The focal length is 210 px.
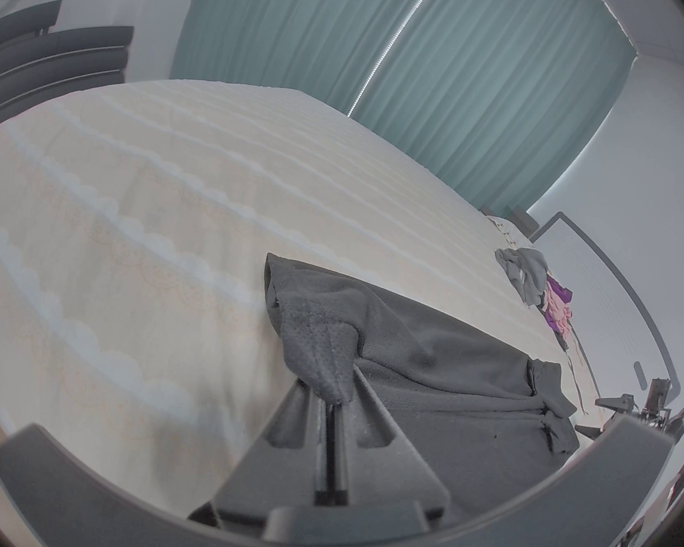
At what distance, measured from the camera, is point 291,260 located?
0.537 feet

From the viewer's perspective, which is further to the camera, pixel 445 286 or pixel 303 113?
pixel 303 113

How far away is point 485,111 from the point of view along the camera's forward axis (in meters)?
1.077

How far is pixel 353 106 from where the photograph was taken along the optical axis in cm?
122.5

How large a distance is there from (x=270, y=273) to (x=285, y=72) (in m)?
1.724

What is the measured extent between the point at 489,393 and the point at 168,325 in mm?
293

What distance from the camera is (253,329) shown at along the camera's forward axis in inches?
4.79

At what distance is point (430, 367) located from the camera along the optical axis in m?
0.173

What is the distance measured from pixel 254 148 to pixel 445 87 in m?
1.549

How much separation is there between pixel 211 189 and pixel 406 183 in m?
0.528

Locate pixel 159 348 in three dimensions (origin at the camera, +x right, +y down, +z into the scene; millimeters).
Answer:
(-91, 40, 84)

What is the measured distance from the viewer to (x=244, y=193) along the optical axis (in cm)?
18.5

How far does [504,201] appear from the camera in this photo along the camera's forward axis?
1.504m

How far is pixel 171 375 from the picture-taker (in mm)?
81

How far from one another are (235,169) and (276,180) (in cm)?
4.9

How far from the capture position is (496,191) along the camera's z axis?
4.813 feet

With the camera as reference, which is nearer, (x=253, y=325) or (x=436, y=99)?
(x=253, y=325)

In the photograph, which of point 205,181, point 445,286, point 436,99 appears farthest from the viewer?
point 436,99

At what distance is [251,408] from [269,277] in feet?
0.273

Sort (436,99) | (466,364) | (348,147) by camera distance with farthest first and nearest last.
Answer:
(436,99)
(348,147)
(466,364)

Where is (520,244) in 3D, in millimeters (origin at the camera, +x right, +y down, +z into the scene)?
(1068, -152, 1053)

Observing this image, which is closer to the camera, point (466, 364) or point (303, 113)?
point (466, 364)

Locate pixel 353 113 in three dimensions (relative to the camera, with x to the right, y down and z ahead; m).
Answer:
(0.094, -1.112, 1.259)
